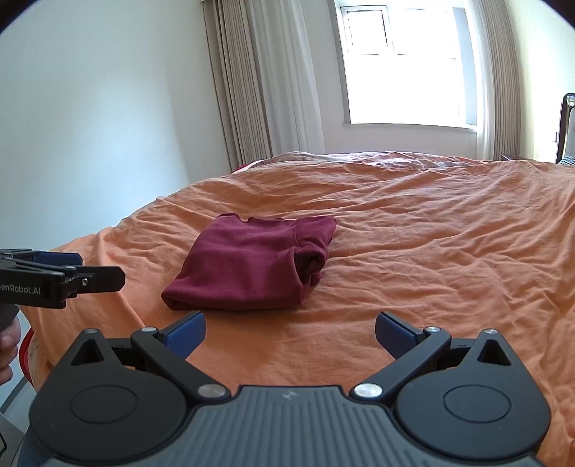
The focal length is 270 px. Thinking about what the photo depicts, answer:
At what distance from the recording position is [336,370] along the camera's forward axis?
0.255 m

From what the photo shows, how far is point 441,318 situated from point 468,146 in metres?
2.701

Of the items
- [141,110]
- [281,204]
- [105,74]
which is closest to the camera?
[281,204]

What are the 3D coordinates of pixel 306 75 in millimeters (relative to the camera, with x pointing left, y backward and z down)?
(-159, -2208, -1732)

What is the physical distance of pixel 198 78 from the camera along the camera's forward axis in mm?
2186

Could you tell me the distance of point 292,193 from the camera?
2.182 feet

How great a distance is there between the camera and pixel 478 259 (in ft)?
1.216

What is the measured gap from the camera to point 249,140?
2747mm

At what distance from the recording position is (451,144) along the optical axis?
2173 millimetres

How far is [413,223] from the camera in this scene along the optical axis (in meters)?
0.504

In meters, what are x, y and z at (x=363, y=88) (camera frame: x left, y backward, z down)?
(-0.788, -2.394, -1.758)

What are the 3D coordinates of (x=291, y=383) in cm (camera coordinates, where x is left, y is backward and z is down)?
(-0.2, -24.8, 13.4)

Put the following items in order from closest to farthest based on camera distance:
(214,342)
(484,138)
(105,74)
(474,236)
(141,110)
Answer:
(214,342) < (474,236) < (105,74) < (141,110) < (484,138)

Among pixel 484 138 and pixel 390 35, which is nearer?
pixel 484 138

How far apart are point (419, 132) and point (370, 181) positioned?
212.7cm

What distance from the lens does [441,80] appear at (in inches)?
86.39

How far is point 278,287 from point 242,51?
9.477 ft

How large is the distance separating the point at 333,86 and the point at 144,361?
2841 millimetres

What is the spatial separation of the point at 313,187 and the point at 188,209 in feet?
1.083

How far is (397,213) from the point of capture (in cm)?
55.0

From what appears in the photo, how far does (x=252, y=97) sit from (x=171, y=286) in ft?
8.879

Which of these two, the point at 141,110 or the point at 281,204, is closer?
the point at 281,204
